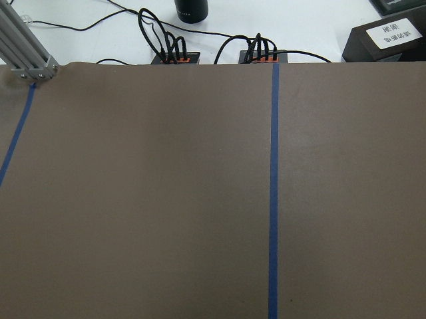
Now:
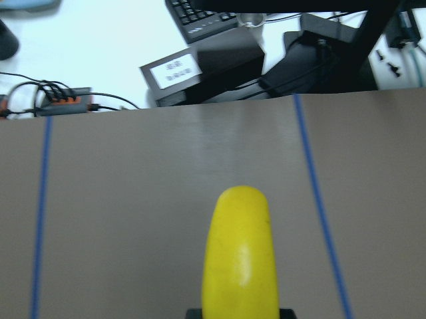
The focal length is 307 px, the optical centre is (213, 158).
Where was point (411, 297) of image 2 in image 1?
out of view
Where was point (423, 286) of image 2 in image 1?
out of view
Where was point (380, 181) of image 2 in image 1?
out of view
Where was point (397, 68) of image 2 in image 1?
out of view
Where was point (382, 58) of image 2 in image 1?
out of view
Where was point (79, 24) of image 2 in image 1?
out of view
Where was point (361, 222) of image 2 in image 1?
out of view
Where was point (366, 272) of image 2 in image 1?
out of view
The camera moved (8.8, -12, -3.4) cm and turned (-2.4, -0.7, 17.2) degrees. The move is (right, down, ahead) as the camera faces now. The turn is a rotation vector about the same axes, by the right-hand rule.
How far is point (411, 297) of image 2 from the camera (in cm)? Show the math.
In image 1: out of view, so can't triangulate
Depth ≈ 36.3 cm
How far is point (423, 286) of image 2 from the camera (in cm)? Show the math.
In image 1: out of view, so can't triangulate
Depth ≈ 36.4 cm
